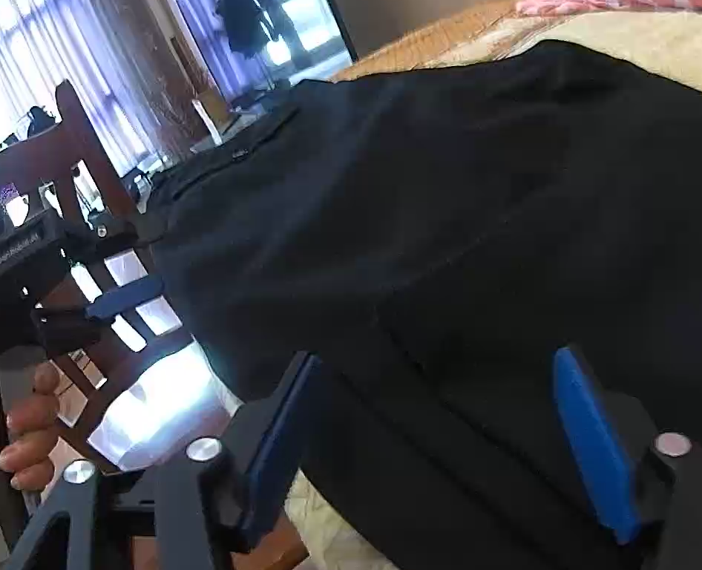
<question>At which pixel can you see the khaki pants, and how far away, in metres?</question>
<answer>not in view</answer>
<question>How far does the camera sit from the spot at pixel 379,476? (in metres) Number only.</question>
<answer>0.125</answer>
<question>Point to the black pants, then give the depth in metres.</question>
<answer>588,240, 0.148m</answer>
